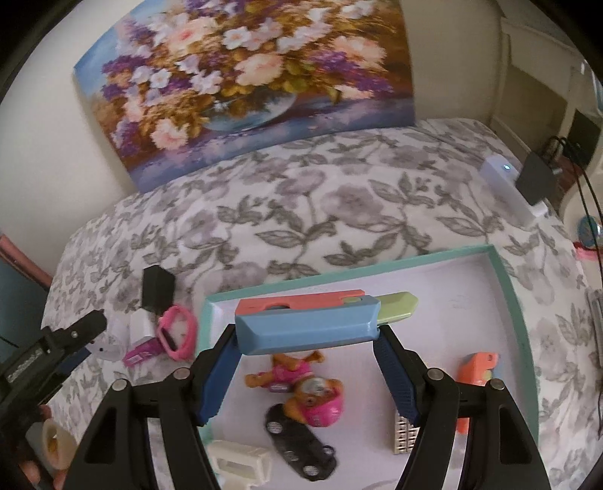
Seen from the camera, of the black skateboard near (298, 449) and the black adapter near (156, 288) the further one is the black adapter.
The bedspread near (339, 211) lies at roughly 27 centimetres from the camera.
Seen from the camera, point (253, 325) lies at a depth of 9 centimetres.
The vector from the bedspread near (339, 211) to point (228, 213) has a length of 15 centimetres.
